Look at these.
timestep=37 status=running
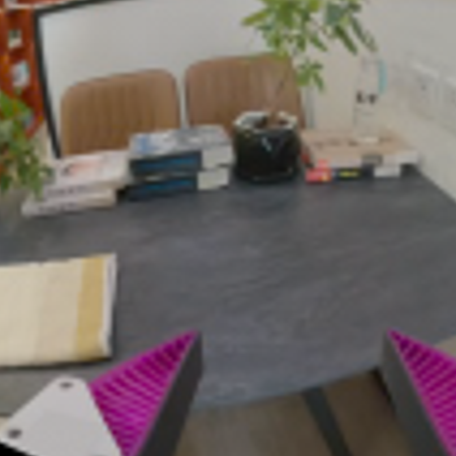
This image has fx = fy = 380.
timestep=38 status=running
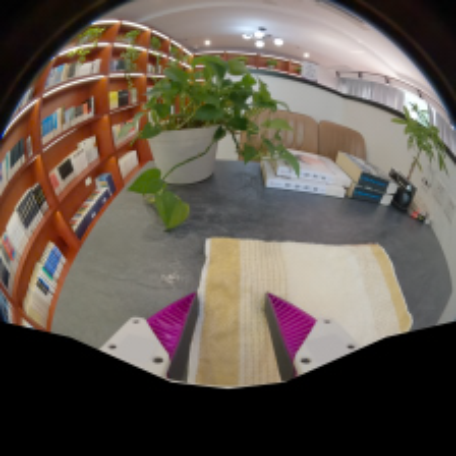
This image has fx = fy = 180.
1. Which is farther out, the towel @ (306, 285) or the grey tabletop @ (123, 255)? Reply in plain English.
Of the towel @ (306, 285) and the grey tabletop @ (123, 255), the one sitting further away is the grey tabletop.
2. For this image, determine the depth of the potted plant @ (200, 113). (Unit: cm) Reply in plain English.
The distance between the lens and the potted plant @ (200, 113) is 23.2 cm.
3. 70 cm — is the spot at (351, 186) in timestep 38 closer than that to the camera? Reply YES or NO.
YES.
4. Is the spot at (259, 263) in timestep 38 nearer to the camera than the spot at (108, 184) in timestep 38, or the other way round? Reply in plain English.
Measured from the camera, the closer of the spot at (108, 184) in timestep 38 and the spot at (259, 263) in timestep 38 is the spot at (259, 263) in timestep 38.
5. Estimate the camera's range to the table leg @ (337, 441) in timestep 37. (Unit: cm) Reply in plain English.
Relative to the camera, the table leg @ (337, 441) in timestep 37 sits at a depth of 87.2 cm.
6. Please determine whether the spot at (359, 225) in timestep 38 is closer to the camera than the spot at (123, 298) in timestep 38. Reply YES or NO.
NO.
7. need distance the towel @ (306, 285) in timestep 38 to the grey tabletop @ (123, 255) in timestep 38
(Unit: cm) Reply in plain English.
The estimated distance from the grey tabletop @ (123, 255) in timestep 38 to the towel @ (306, 285) in timestep 38 is 26.5 cm.
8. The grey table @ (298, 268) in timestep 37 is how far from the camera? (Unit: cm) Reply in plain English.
The z-distance from the camera to the grey table @ (298, 268) in timestep 37 is 53.9 cm.
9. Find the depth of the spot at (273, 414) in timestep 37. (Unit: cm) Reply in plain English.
The distance between the lens and the spot at (273, 414) in timestep 37 is 108.5 cm.
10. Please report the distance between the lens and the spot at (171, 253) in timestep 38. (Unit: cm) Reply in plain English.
The distance between the camera and the spot at (171, 253) in timestep 38 comes out to 24.9 cm.
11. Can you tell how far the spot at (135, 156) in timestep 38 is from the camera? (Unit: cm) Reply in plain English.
Measured from the camera, the spot at (135, 156) in timestep 38 is 183.5 cm away.
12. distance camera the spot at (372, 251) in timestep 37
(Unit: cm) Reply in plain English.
From where the picture was taken, the spot at (372, 251) in timestep 37 is about 55.4 cm away.
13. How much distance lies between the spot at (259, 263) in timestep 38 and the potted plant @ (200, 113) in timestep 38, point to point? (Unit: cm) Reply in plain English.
Measured in 3D, the distance from the spot at (259, 263) in timestep 38 to the potted plant @ (200, 113) in timestep 38 is 23.9 cm.
